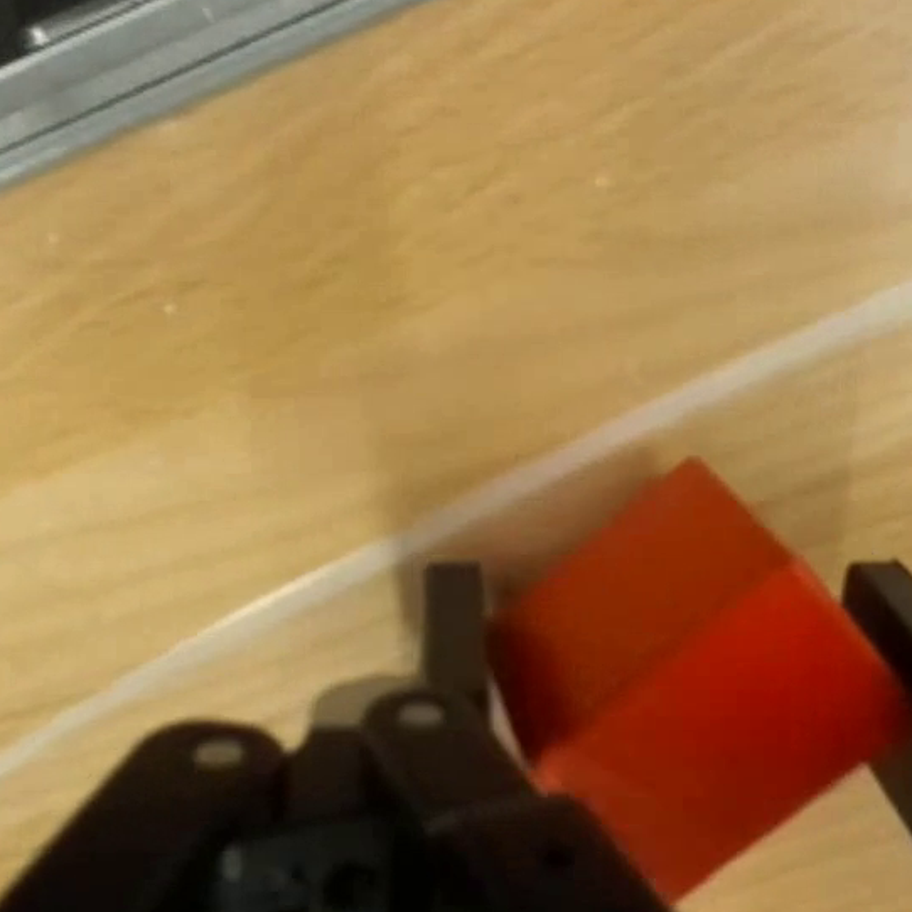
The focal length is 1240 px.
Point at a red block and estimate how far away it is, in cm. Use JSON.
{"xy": [703, 693], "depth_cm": 13.7}
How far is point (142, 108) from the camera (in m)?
0.135
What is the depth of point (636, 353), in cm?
15.6
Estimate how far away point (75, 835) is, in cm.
10.2
